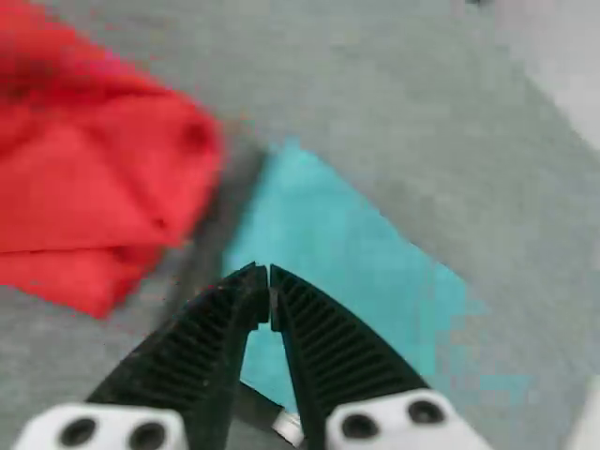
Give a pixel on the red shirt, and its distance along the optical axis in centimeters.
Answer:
(89, 187), 22.3 centimeters

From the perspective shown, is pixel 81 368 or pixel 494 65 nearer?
pixel 81 368

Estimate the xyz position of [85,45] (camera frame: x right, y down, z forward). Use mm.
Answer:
(-112, -93, 228)

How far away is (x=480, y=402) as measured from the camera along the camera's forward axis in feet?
1.224

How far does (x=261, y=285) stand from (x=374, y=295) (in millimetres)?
175

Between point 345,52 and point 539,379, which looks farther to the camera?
point 539,379

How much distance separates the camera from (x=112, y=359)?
25.1 cm

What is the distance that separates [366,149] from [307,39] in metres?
0.088

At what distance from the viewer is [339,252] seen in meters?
0.274

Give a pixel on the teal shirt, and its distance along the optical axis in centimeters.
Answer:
(347, 282), 27.6 centimeters

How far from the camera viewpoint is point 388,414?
2.97 inches

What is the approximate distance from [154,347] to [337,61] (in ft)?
0.865

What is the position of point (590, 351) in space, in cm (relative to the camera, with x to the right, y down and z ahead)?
(30.1, 13.4, 43.4)

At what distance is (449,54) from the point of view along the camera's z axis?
350 millimetres

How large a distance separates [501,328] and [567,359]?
0.336ft

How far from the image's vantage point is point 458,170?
35.6cm

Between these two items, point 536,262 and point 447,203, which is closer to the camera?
point 447,203

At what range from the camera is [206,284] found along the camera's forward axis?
10.15 inches

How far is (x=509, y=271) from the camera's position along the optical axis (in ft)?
1.257
